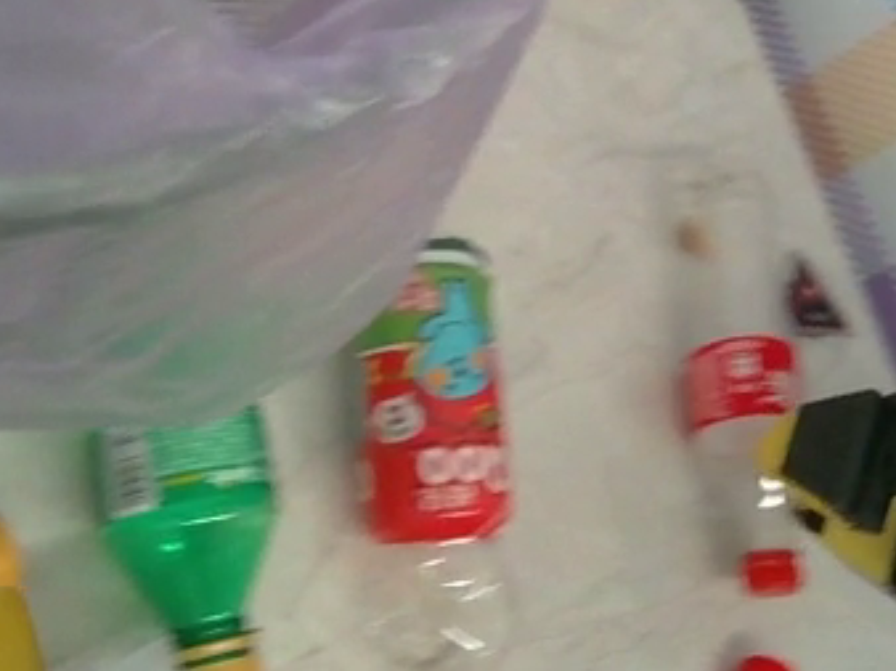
1. Against the red label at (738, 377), is the cartoon-labelled bottle at (436, 460) positioned right or left in this shot?
Left.
2. Quick one: the red label wider than 2 cm?
Yes.
3. Down or up in the picture: which way must the red label go to end up at the green bottle at (184, 491)?
Down.
4. In image coordinates, is the red label located right or left of the green bottle at (184, 491)?
Right.
5. In this wrist-camera image, is the red label closer to the camera than the green bottle at (184, 491) or farther from it?
Farther.
